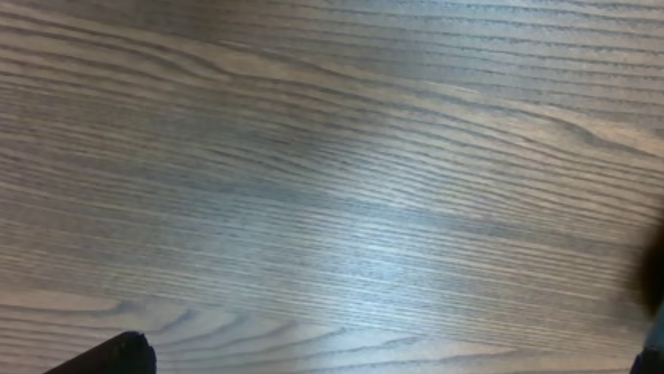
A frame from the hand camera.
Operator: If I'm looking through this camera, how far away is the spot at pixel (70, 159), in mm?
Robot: 282 millimetres.
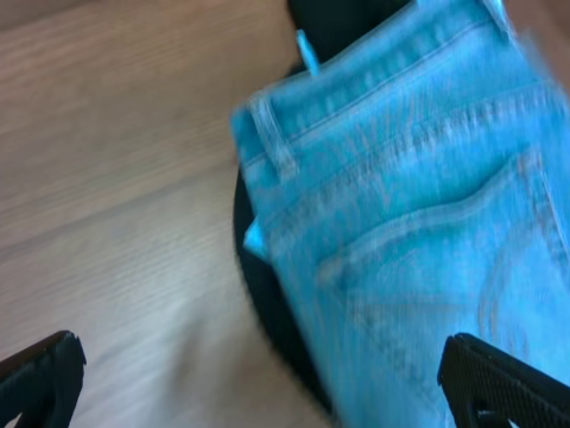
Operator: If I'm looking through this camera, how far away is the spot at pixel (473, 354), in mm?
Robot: 84 millimetres.
